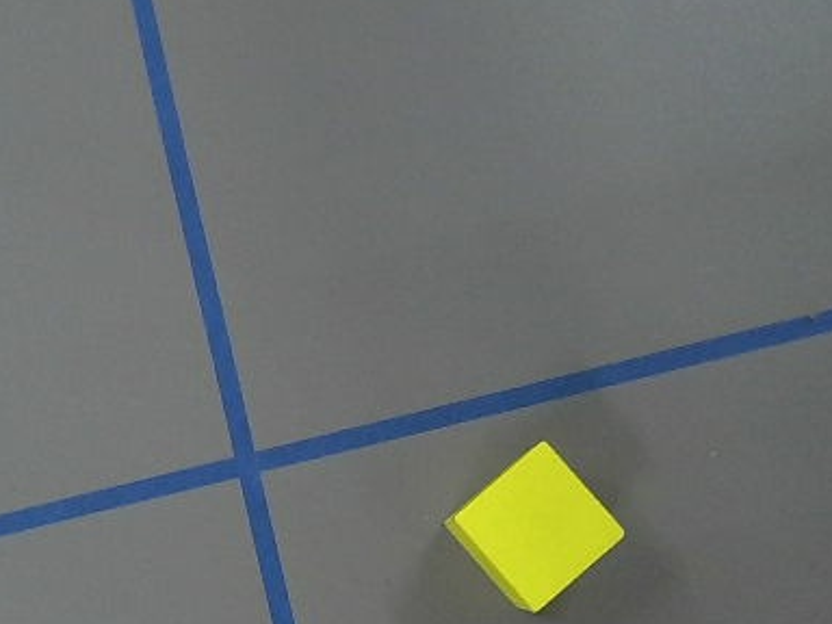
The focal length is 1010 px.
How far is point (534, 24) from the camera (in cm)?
48.6
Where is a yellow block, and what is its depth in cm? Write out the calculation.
Location: (538, 527)
Edges: (487, 570), (585, 485)
Apparent size = √((585 - 487)² + (570 - 485)²) = 130 px
Real size ≈ 5.4 cm
Depth = focal length · real size / apparent size = 1010 · 5.4 / 130 = 42.0 cm
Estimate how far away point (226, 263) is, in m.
0.483
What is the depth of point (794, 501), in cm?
45.5
